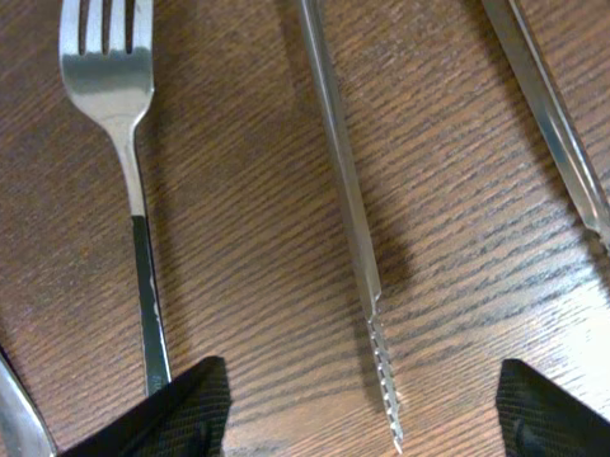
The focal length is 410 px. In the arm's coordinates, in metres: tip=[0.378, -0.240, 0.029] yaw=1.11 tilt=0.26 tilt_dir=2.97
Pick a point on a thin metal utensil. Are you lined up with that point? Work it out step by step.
Thin metal utensil: at (597, 217)
Spot straight below the gripper: (367, 314)
Error right in the image ≈ 0.068 m
Error up in the image ≈ 0.032 m
Image right, in the arm's axes = (cos(yaw), sin(yaw)) = (cos(1.11), sin(1.11)) = (0.445, 0.896)
Image up, in the arm's axes = (-sin(yaw), cos(yaw)) = (-0.896, 0.445)
Move = error right × image right + error up × image up = 0.068 × (0.445, 0.896) + 0.032 × (-0.896, 0.445) = (0.002, 0.075) m
Goal = tip + move = (0.378, -0.240) + (0.002, 0.075) = (0.380, -0.165) m
Distance to move = √(0.002² + 0.075²) = 0.075 m
Lined up (within 0.02 m)? 0.075 ≥ 0.02, so no
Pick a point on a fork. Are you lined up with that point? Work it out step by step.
Fork: at (106, 75)
Spot straight below the gripper: (367, 314)
Error right in the image ≈ -0.070 m
Error up in the image ≈ 0.072 m
Image right, in the arm's axes = (cos(yaw), sin(yaw)) = (cos(1.11), sin(1.11)) = (0.445, 0.896)
Image up, in the arm's axes = (-sin(yaw), cos(yaw)) = (-0.896, 0.445)
Move = error right × image right + error up × image up = -0.070 × (0.445, 0.896) + 0.072 × (-0.896, 0.445) = (-0.096, -0.031) m
Goal = tip + move = (0.378, -0.240) + (-0.096, -0.031) = (0.282, -0.271) m
Distance to move = √((-0.096)² + (-0.031)²) = 0.101 m
Lined up (within 0.02 m)? 0.101 ≥ 0.02, so no
